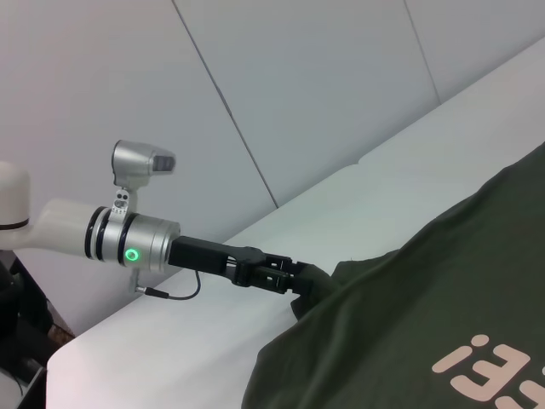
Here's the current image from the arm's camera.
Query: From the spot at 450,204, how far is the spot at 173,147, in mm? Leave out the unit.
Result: 447
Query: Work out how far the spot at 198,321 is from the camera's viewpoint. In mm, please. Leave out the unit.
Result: 681
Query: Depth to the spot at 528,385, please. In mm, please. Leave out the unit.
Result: 361
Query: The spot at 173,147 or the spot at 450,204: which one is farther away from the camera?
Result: spot at 173,147
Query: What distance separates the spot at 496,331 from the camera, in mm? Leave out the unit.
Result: 419
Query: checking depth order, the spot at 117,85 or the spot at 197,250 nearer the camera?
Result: spot at 197,250
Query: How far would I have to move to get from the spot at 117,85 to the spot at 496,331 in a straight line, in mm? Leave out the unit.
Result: 636
